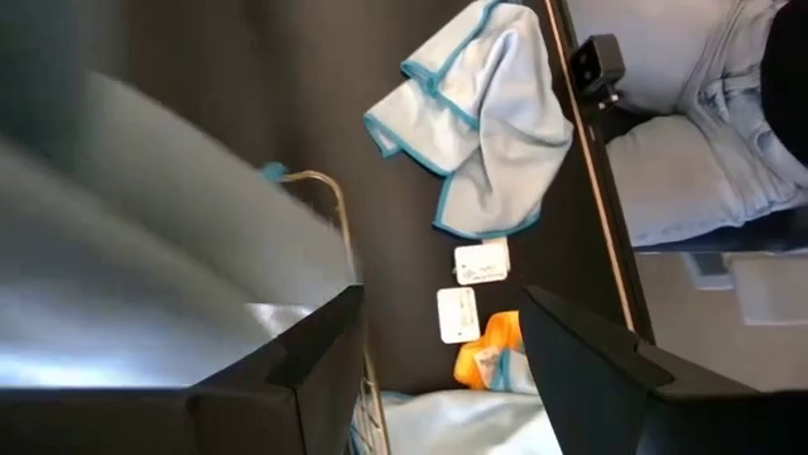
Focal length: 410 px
<question>how do i move the hand so it points straight at the orange cloth near (500, 339), left/right and up/down
[centimeters] Count right and up as positive.</question>
<answer>(+7, -16)</answer>
<question>What's the approach distance from the fingertips to the small white tag near (458, 317) in centimeters?</question>
<answer>24</answer>
<question>Hand frame: the blue-edged towel near (472, 118)'s up/down offset from the tool axis in centimeters? Positive means up.</question>
<answer>+2</answer>
<question>Which horizontal and vertical shift centers the end effector on the small white tag near (458, 317) in centimeters? Use signs: + is right and up.</question>
<answer>(+4, -15)</answer>
<question>Checking alignment with the blue-edged towel near (472, 118): does the arm go left or right?</question>
<answer>right</answer>
<question>fingertips to the orange cloth near (500, 339), forward component along the gripper's axis only in centimeters?</question>
<answer>22</answer>
